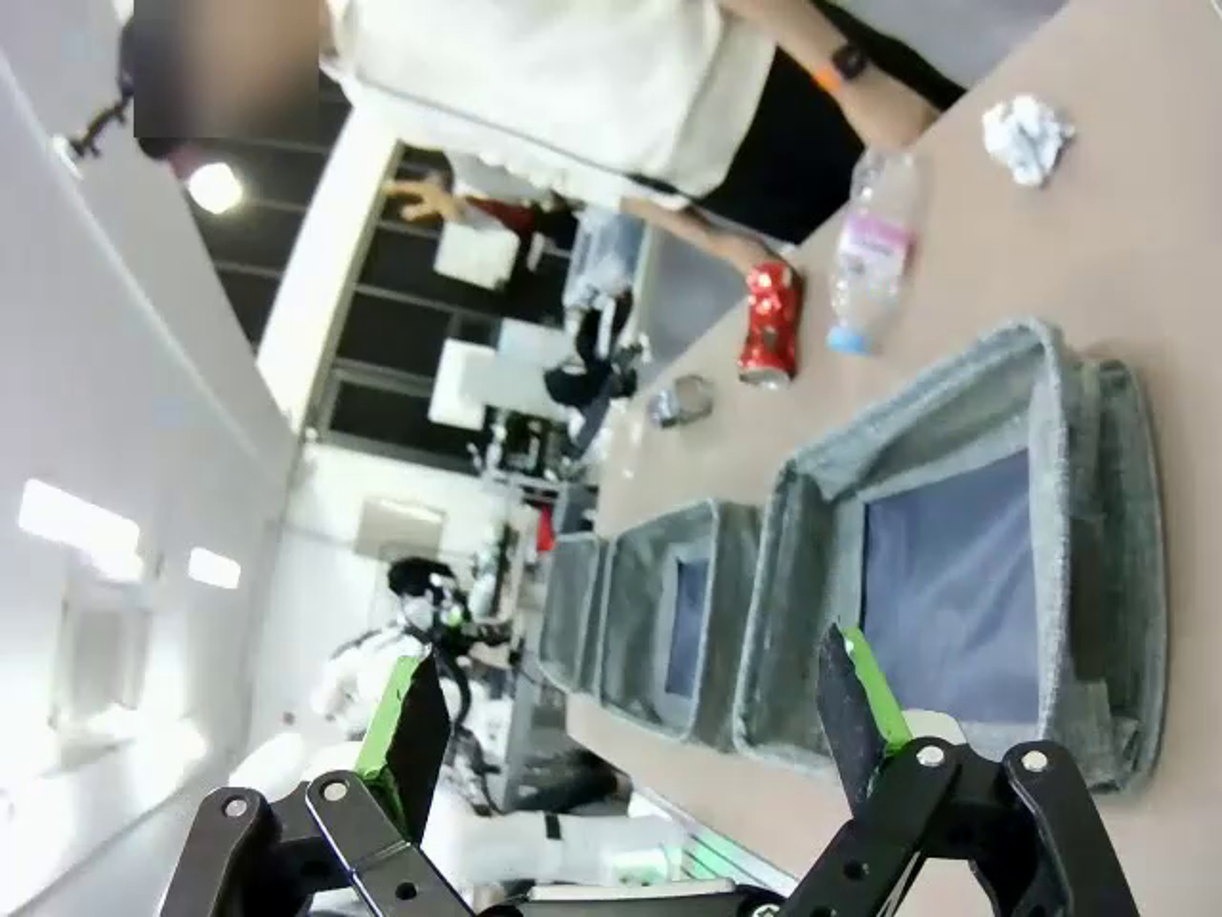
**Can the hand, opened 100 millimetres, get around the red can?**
yep

